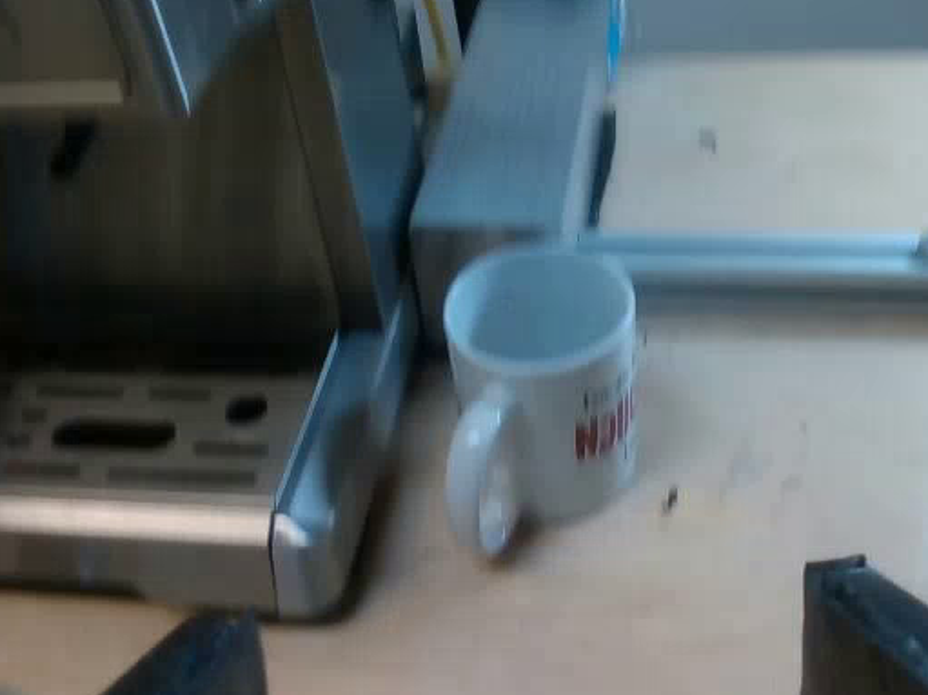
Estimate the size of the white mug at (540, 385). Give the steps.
Physical size: about 12.2 cm
Endpoints: (539, 251), (542, 521)
Size in pixels = sqrt((542 - 539)^2 + (521 - 251)^2) = 270 px
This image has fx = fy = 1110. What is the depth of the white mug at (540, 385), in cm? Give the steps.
Depth = focal length * physical size / size in pixels = 1110 * 12.2 / 270 = 50.2 cm
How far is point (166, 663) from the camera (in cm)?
9.6
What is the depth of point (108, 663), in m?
0.477
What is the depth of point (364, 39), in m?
0.500
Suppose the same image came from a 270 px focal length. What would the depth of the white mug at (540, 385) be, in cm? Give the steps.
Depth = focal length * physical size / size in pixels = 270 * 12.2 / 270 = 12.2 cm
